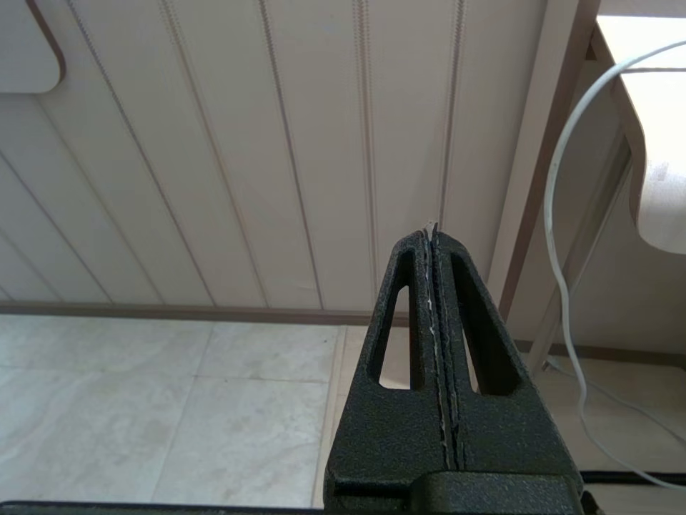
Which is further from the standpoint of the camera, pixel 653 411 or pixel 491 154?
pixel 653 411

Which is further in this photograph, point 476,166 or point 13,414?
point 13,414

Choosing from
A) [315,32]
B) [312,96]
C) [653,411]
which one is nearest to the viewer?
[315,32]

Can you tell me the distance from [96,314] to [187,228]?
1.268 ft

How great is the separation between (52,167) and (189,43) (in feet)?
1.147

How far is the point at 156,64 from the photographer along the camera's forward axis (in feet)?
2.135

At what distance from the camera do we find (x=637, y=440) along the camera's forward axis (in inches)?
32.25

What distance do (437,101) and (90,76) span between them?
1.566 ft

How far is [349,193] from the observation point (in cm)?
77.8

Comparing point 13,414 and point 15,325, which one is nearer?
point 13,414

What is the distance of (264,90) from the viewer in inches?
26.05

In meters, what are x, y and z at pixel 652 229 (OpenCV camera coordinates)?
(0.193, -0.018, 0.273)

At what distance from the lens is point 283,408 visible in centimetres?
91.7

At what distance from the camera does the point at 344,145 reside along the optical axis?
2.331ft

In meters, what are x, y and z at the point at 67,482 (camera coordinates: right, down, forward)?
(-0.487, 0.401, 0.876)

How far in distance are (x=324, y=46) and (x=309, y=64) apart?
3.3cm

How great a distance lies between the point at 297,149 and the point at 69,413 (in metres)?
0.701

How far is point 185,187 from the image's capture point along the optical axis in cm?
80.5

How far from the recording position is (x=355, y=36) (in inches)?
23.26

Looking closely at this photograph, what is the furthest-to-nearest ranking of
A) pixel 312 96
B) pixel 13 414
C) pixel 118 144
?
pixel 13 414 → pixel 118 144 → pixel 312 96

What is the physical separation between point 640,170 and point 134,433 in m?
0.946

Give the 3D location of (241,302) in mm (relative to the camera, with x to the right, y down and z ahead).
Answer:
(-212, 96, 1026)

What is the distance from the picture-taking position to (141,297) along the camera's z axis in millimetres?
1042
